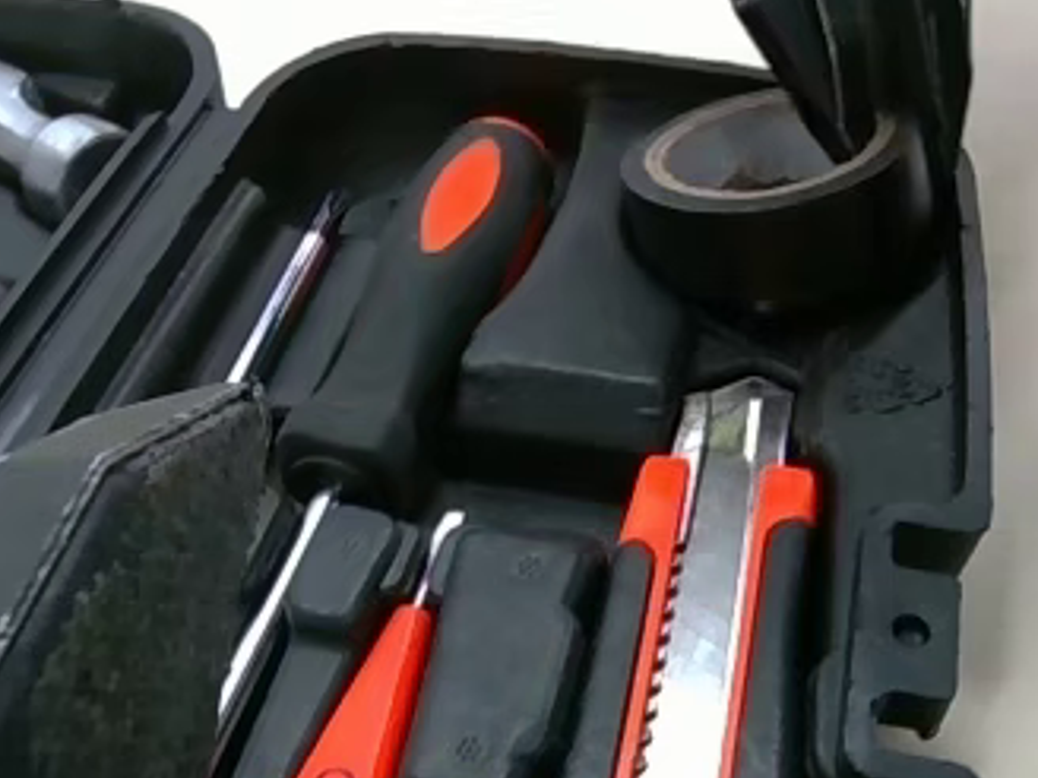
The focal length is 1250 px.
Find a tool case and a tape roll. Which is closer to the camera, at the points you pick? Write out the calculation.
Tool case: pixel (947, 694), depth ≈ 16.4 cm
Tape roll: pixel (748, 254), depth ≈ 21.3 cm
Comparison: 16.4 < 21.3
Closer to the camera: tool case
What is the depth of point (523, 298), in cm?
22.3
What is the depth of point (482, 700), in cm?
17.4
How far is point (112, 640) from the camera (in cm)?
6.9
